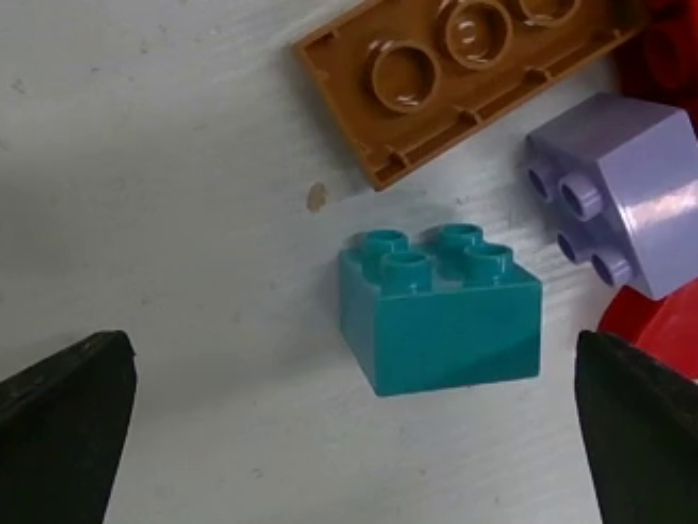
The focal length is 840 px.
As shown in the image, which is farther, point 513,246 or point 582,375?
point 513,246

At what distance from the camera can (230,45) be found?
0.157 metres

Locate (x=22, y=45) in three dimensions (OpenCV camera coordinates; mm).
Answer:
(-58, -39, 150)

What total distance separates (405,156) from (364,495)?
0.080 meters

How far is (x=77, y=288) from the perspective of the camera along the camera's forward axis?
16.4 centimetres

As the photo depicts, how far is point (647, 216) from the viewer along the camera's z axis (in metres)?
0.150

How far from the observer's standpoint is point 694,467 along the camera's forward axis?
0.297 feet

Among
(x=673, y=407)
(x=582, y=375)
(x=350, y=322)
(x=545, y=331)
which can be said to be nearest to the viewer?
(x=673, y=407)

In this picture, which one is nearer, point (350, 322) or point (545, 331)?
point (350, 322)

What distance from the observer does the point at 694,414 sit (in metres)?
0.099

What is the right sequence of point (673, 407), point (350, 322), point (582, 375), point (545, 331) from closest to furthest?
1. point (673, 407)
2. point (582, 375)
3. point (350, 322)
4. point (545, 331)

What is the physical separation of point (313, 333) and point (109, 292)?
0.138ft

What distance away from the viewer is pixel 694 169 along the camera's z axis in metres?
0.149

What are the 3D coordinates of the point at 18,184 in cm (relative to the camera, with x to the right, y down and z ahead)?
(-6.1, -1.4, 15.6)

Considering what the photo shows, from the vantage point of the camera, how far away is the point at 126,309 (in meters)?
0.167

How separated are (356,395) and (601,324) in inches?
2.31

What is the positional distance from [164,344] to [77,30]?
0.063m

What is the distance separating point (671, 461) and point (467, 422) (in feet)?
0.308

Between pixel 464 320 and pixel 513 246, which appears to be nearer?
pixel 464 320

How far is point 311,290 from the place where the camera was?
17.4 cm

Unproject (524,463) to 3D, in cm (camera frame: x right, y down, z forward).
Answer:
(4.2, 4.8, 19.7)

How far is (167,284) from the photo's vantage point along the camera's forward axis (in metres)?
0.167

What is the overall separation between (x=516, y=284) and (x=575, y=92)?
0.163 feet
